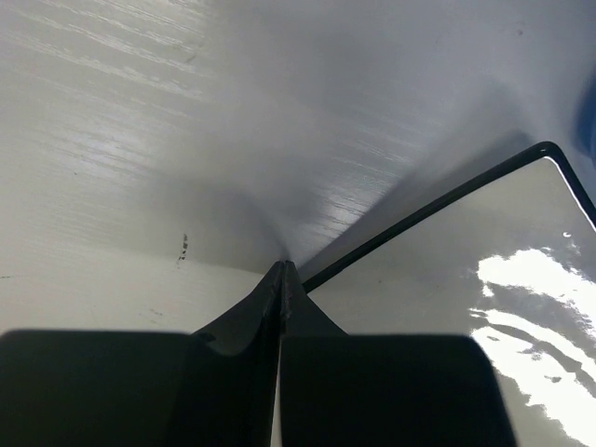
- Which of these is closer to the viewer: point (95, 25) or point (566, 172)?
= point (95, 25)
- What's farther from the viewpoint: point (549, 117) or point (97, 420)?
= point (549, 117)
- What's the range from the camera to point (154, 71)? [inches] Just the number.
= 4.2
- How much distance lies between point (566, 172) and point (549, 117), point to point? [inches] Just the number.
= 1.0
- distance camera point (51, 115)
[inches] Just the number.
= 4.3
